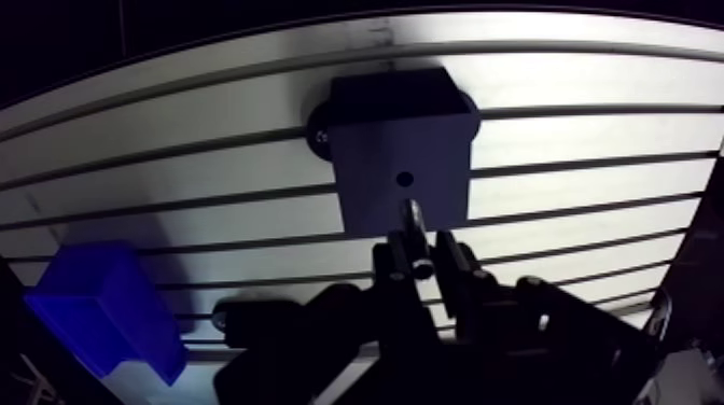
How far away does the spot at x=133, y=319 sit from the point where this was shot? 33.4 cm from the camera.
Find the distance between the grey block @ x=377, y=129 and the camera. 20.4 cm from the camera.
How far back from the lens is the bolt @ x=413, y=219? 18.0 cm, roughly.
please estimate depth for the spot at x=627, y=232 34.3 cm or so.
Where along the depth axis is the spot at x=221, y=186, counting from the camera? 31.1 cm or so.
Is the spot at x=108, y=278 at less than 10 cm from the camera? no
